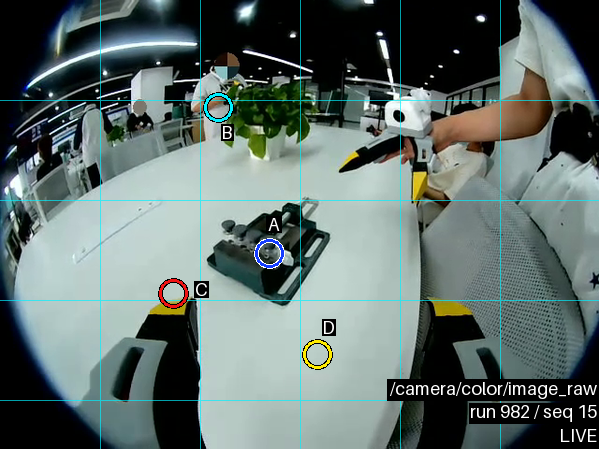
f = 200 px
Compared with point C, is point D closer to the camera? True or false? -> true
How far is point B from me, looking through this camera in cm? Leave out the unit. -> 122.6
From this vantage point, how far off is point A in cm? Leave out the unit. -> 22.8
